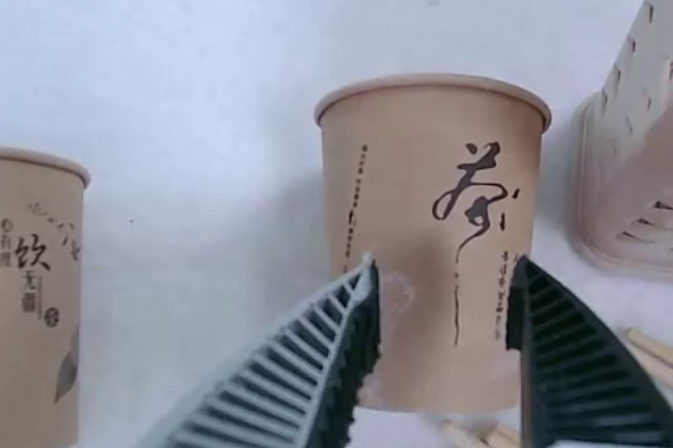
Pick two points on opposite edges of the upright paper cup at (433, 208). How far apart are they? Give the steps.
True span ≈ 7.8 cm
Edges: (433, 75), (433, 411)
Span in the image = 411 − 75 = 336 px
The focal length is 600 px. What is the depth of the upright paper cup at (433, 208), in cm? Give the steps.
Depth = focal length × true span / span in the image = 600 × 7.8 / 336 = 13.9 cm
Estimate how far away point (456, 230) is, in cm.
13.8
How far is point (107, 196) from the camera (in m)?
0.232
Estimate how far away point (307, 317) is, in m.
0.112
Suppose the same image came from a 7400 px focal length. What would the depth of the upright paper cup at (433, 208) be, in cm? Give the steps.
Depth = focal length × true span / span in the image = 7400 × 7.8 / 336 = 171.8 cm
